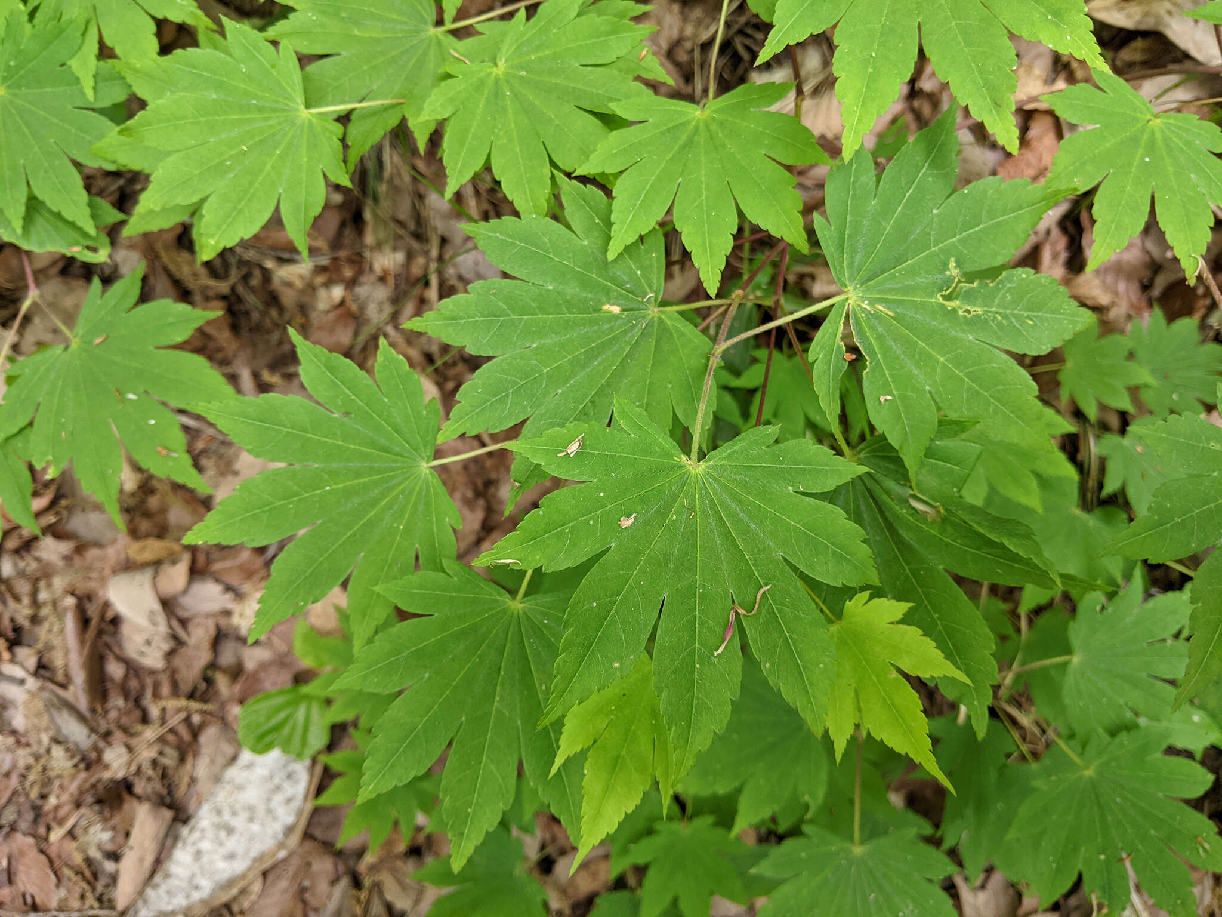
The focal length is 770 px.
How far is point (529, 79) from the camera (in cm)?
21.3
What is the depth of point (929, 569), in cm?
19.6
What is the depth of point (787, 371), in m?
0.278
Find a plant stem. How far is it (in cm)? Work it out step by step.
Location: (709, 373)
Edge pixels: (692, 460), (734, 291)
Apparent size = sqrt((734 - 692)^2 + (460 - 291)^2) = 174 px
Actual size ≈ 4.6 cm
Depth = focal length * actual size / apparent size = 770 * 4.6 / 174 = 20.4 cm
